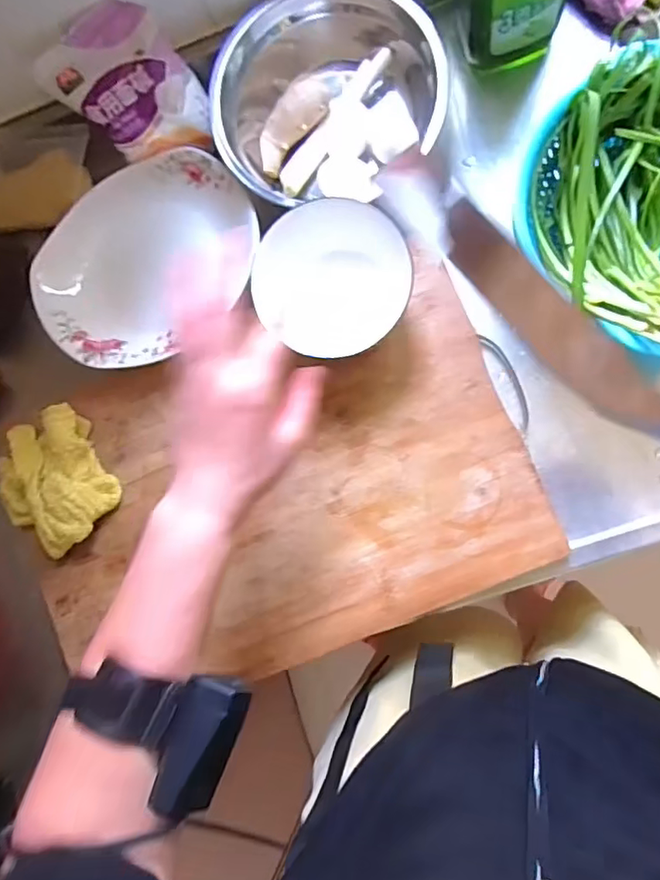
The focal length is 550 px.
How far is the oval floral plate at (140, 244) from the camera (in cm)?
52.5
